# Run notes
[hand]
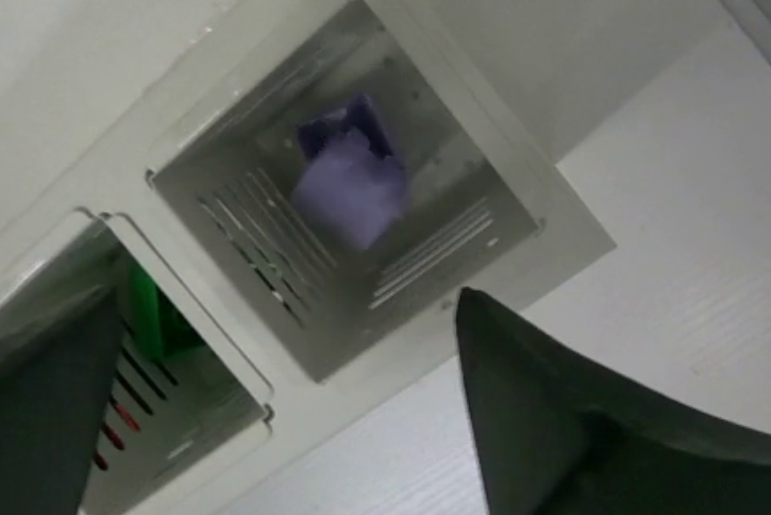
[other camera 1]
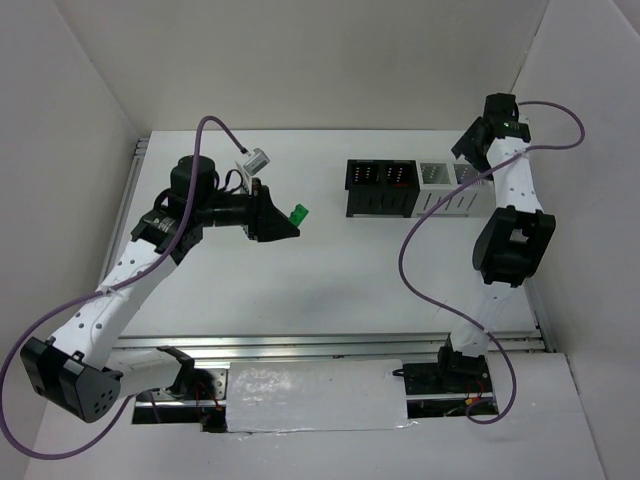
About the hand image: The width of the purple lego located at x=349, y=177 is four centimetres.
